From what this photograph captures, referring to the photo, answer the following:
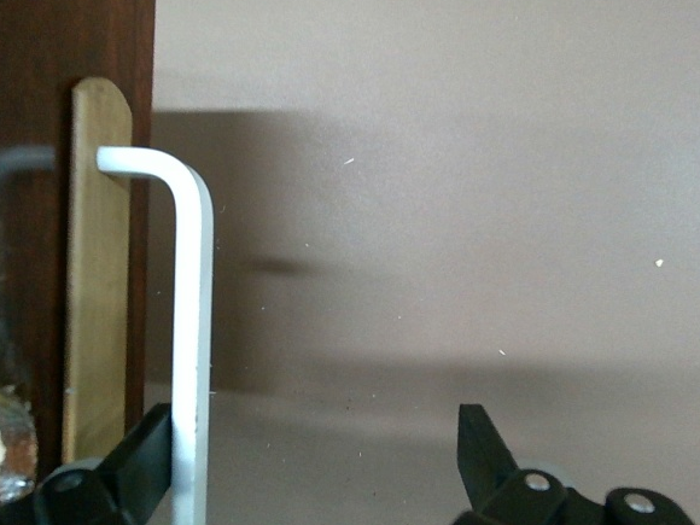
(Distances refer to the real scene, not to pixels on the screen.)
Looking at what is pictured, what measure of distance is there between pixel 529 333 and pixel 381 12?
208 millimetres

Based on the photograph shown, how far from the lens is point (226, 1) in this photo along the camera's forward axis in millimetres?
282

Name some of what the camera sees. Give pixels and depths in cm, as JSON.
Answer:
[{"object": "handle", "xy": [193, 324], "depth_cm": 13.5}]

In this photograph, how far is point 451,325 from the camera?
276mm

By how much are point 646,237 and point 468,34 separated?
155 millimetres

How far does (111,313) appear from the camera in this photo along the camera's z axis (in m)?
0.15

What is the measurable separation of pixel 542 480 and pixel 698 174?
0.24m

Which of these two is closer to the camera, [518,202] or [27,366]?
[27,366]

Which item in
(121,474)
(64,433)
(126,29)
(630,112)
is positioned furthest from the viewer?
(630,112)

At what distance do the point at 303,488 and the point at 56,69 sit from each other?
0.25m

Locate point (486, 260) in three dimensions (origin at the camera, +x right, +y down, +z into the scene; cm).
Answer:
(8.0, -0.1, 27.3)

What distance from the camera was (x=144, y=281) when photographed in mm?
170

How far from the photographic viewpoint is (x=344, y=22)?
0.908ft

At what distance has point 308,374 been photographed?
282mm

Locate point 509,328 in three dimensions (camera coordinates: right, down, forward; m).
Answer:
(0.093, 0.039, 0.273)

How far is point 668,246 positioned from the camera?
26.5cm

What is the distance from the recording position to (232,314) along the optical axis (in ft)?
0.93

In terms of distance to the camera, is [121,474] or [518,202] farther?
[518,202]
